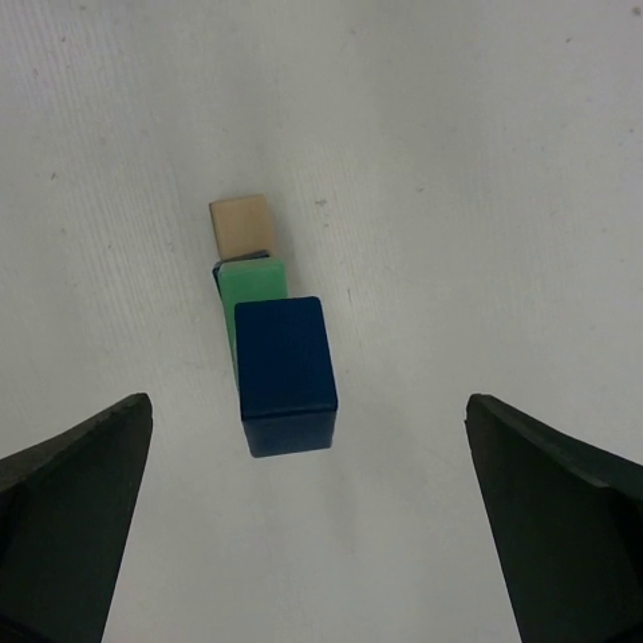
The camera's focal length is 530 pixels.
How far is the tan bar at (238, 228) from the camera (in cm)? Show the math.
True size ≈ 3.2 cm
Edges: (215, 233), (273, 222)
Size in the image = √((273 - 215)² + (233 - 222)²) = 59 px
Distance = focal length · true size / size in the image = 530 · 3.2 / 59 = 28.7 cm
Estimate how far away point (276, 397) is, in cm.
16.3
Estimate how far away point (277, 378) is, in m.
0.166
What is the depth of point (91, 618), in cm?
10.7
